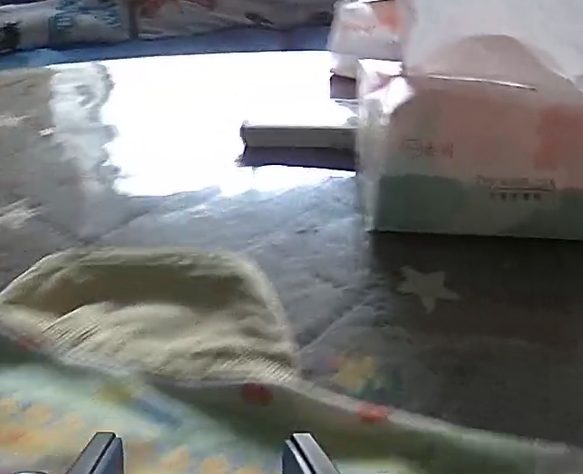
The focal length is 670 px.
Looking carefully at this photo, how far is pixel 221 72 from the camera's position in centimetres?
46.6

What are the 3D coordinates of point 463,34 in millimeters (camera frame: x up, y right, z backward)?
(95, 82, -300)

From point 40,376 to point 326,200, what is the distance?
0.567 feet

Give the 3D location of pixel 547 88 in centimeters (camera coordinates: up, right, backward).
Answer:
(6.9, 11.9, -29.2)

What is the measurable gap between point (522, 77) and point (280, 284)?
0.149 meters

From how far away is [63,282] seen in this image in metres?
0.240

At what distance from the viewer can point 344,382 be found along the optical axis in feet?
0.736

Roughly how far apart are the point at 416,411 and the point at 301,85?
0.938 ft

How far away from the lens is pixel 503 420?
21.1cm

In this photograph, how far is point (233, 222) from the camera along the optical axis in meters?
0.304

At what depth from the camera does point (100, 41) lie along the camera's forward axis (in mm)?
1567

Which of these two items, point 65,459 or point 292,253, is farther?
point 292,253

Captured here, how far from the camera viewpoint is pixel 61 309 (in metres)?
0.234

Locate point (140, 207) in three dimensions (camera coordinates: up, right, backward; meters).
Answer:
(0.015, -0.071, -0.315)

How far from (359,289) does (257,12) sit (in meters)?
1.516

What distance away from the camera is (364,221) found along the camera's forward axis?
30.8 centimetres

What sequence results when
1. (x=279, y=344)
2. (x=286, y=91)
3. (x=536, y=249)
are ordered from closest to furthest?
(x=279, y=344) < (x=536, y=249) < (x=286, y=91)

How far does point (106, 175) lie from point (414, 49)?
0.167 m

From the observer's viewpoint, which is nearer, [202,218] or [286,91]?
[202,218]

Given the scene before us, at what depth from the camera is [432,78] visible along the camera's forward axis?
287 millimetres

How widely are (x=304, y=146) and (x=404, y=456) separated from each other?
0.726 feet

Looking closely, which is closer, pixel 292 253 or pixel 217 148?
pixel 292 253

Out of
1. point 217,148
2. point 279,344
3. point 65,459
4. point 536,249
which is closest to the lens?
point 65,459
